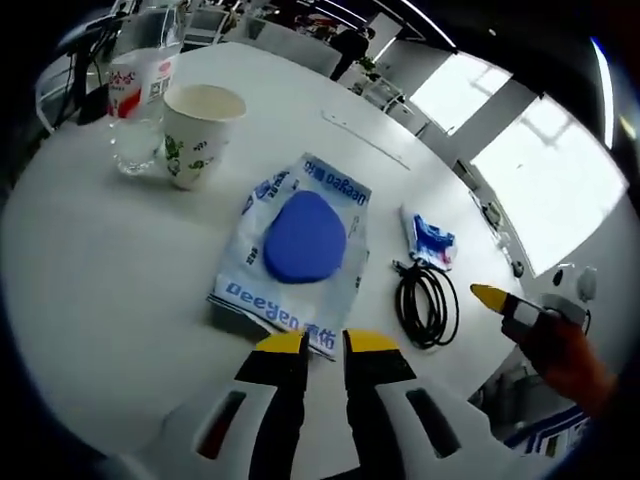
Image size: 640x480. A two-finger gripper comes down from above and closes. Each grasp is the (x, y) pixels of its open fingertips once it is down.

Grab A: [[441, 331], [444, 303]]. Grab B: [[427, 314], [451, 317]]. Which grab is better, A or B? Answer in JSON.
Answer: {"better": "B", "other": "finger_hits_object"}

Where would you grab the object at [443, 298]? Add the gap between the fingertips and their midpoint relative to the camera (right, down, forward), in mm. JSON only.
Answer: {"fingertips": [[424, 313], [451, 319]], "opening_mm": 77, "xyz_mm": [155, 107, 246]}

